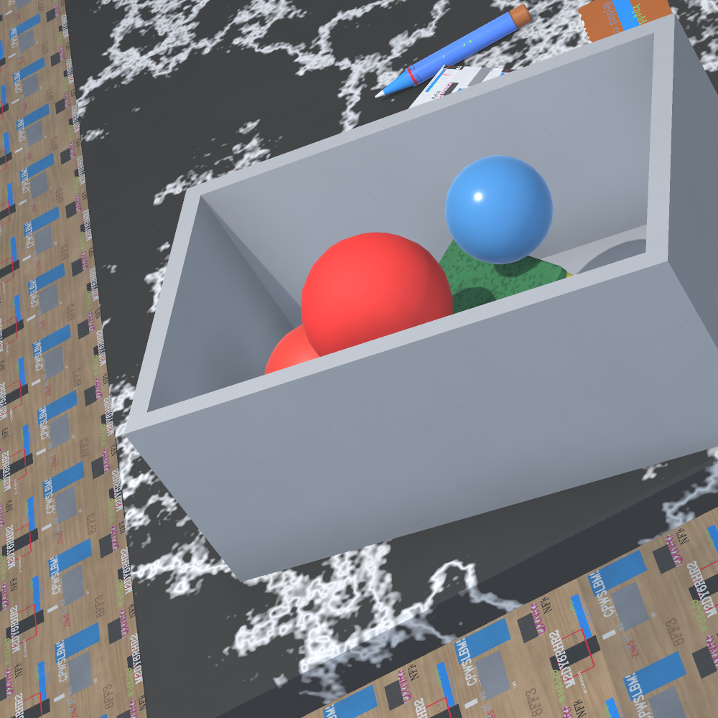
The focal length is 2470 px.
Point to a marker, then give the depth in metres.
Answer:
(460, 49), 1.593 metres

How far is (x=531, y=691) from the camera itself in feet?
8.285

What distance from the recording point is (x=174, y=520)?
140.1 cm

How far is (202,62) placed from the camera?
177.4 centimetres

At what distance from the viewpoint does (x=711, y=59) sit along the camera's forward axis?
146.4 cm

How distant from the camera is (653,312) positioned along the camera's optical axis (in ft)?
3.836

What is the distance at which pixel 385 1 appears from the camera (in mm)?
1707

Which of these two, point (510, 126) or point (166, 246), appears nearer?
point (510, 126)

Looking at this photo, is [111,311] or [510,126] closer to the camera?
[510,126]

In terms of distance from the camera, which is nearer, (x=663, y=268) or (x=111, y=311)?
(x=663, y=268)

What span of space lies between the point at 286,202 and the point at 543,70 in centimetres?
17.2

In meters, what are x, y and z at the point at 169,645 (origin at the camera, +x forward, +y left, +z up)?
(1.323, 0.101, -0.153)

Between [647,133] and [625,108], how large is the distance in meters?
0.021

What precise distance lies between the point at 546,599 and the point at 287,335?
4.338 ft

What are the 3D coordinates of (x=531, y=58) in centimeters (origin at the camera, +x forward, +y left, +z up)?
(156.3, -10.9, 19.0)

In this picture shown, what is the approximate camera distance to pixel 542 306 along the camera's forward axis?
1175 millimetres

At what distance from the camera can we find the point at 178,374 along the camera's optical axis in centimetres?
131.1

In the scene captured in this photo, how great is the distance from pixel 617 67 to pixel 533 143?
0.069 m
